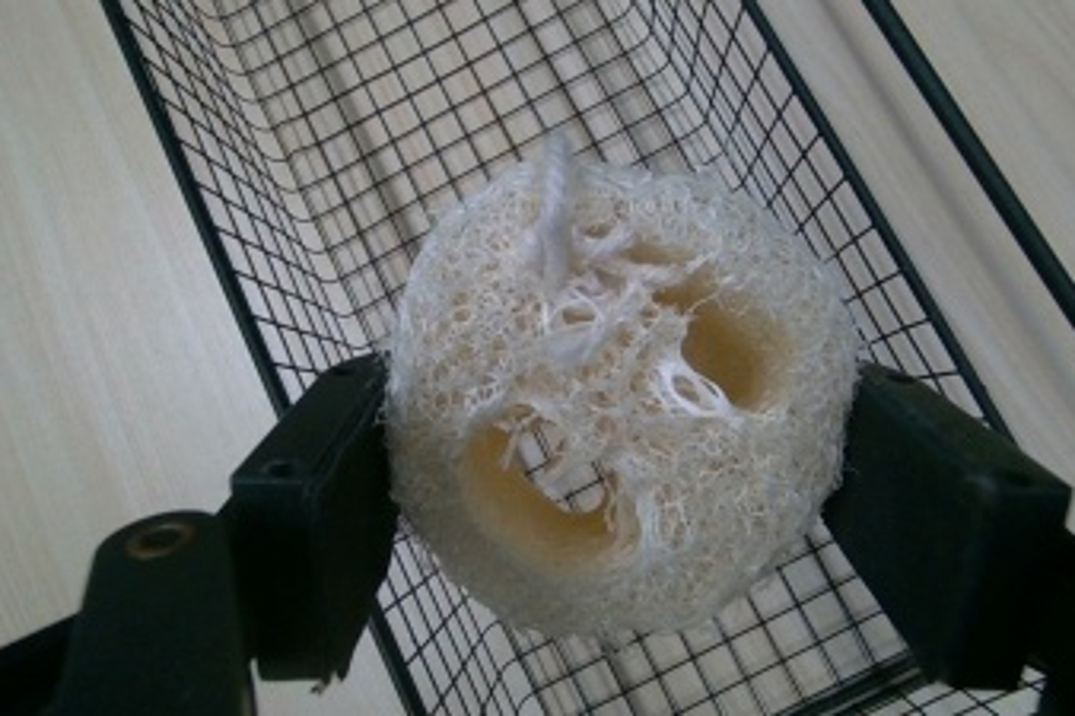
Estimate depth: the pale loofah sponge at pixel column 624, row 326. Its depth is about 2.9 in.
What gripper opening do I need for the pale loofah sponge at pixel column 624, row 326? About 2.2 in.
